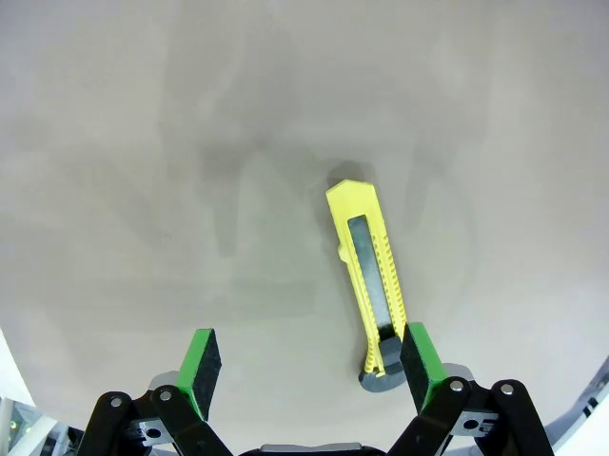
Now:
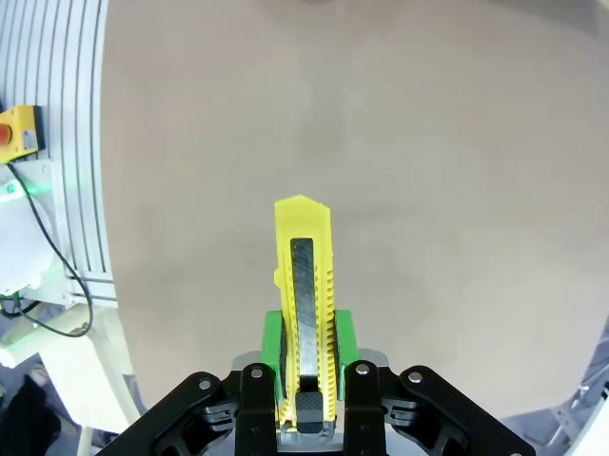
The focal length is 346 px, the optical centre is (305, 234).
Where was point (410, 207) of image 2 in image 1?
[450, 170]
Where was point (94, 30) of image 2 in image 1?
out of view
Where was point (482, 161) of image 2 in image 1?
[556, 121]
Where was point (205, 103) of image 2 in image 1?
out of view
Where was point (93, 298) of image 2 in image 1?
out of view
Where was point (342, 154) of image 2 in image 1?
[350, 57]
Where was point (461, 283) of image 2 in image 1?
[493, 294]
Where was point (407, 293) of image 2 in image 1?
[418, 304]
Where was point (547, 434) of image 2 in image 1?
hidden
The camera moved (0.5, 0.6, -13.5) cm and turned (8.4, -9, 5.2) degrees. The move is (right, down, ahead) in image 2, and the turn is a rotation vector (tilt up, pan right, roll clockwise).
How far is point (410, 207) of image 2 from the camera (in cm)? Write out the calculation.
Match in image 1: (450, 170)
Lens distortion: too large to triangulate
Depth by eye ≈ 28.8 cm
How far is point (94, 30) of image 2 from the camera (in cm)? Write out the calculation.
Match in image 1: out of view, so can't triangulate
Depth by eye ≈ 35.9 cm
